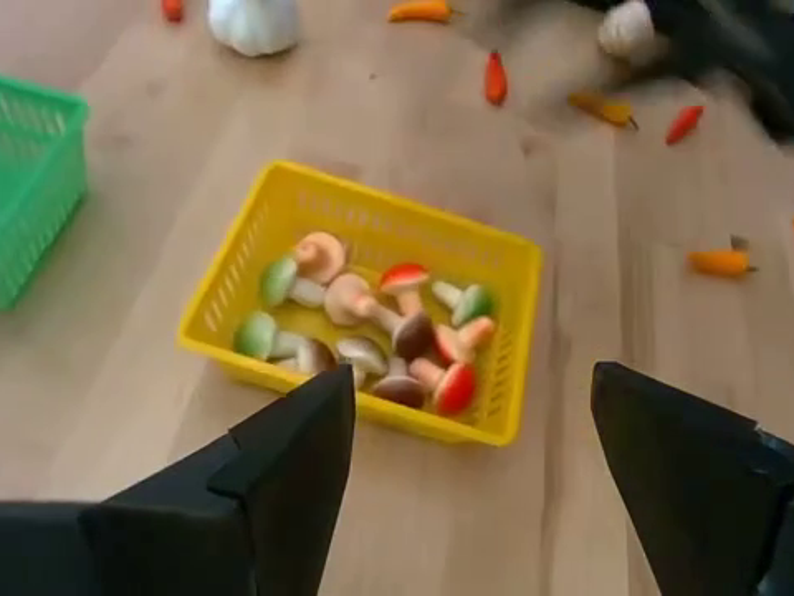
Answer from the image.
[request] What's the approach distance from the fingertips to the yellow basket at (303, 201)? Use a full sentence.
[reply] For the fingertips to be even with the yellow basket at (303, 201), the arm must advance 192 millimeters.
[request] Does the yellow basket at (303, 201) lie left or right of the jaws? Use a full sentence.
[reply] To line up with the yellow basket at (303, 201), the gripper must shift left.
